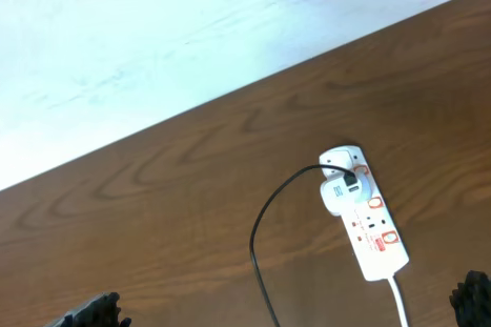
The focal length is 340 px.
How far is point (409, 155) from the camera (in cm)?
52.5
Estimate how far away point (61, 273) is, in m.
0.641
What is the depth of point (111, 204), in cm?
66.2
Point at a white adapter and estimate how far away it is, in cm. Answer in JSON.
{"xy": [354, 201], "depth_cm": 48.6}
